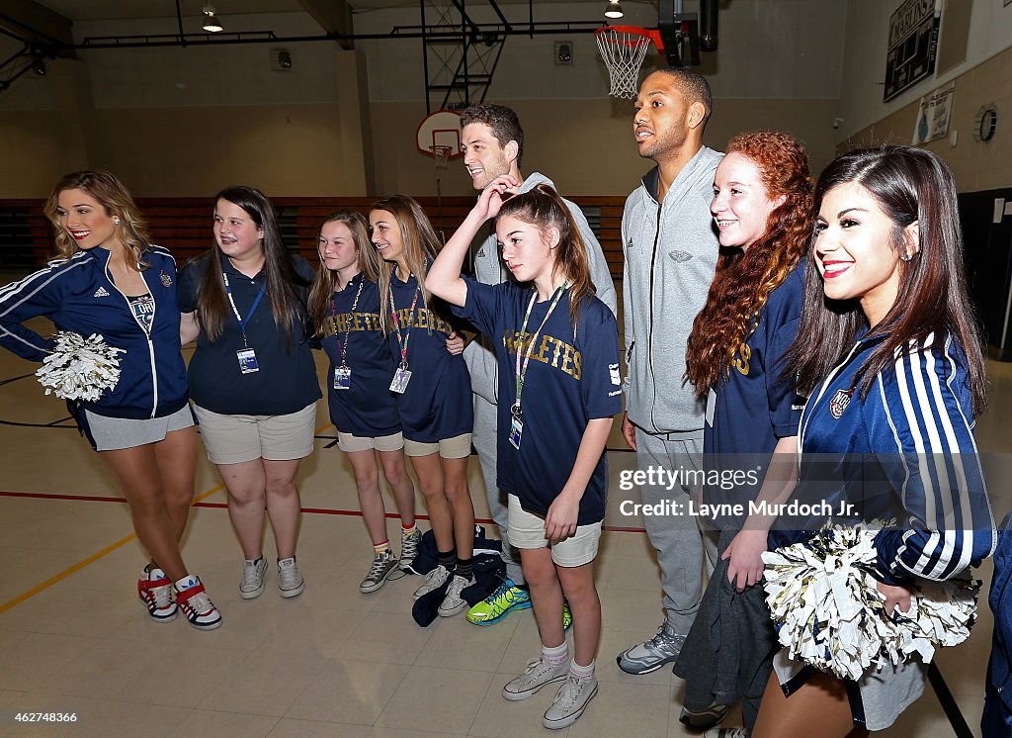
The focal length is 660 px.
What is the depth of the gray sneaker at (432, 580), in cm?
312.1
